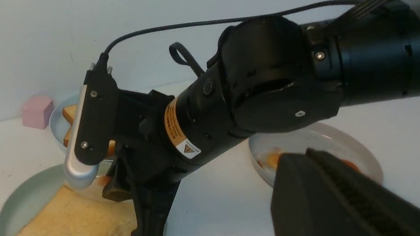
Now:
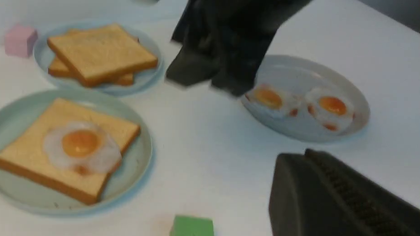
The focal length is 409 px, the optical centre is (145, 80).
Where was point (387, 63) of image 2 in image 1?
[397, 121]
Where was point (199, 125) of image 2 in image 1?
[213, 193]
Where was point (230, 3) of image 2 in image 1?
moved
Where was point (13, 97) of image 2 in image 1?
[30, 171]
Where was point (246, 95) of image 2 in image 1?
[259, 160]
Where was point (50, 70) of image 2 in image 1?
[66, 141]
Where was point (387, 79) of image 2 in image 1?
[398, 138]
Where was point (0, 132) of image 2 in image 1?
[18, 208]
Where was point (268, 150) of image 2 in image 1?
hidden
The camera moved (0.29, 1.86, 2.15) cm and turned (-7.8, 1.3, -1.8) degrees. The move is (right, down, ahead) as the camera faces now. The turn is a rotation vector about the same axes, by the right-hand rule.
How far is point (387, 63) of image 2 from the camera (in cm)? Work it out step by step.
Same point in image 1: (397, 121)
Lens distortion: small
Corrected for the turn = (397, 121) rotated by (7.8, -1.3, 1.8) degrees = (383, 73)
Shift in y = 73 - 63 = 10 px
Pixels from centre = 73 - 80 = -7 px
Depth = (focal length * move down - pixels from centre * move ahead) / shift = (409 * 1.86 - (-7) * 2.15) / 10 = (760.74 - (-15.05)) / 10 = 775.79 / 10 = 77.6 cm
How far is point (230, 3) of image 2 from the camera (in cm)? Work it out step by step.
Same point in image 1: it moved, so can't triangulate
Depth ≈ 26.9 cm
